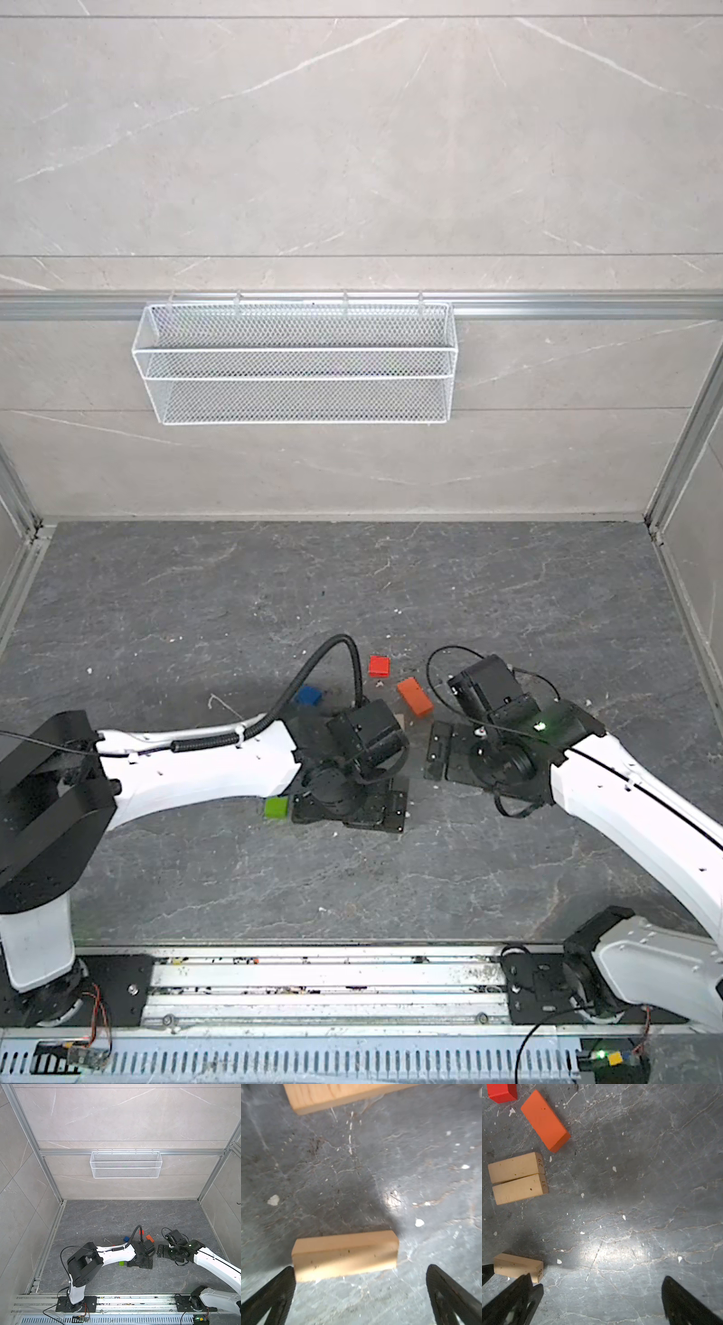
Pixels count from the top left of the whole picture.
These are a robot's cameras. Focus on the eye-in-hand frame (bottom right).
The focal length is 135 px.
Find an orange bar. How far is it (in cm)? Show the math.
Location: (545, 1120)
Edges: (534, 1129), (555, 1114)
Apparent size = √((555 - 534)² + (1129 - 1114)²) = 26 px
Physical size ≈ 3.0 cm
Depth = focal length · physical size / apparent size = 135 · 3.0 / 26 = 15.6 cm
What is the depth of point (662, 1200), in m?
0.156
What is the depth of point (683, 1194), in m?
0.151
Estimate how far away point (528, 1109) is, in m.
0.160
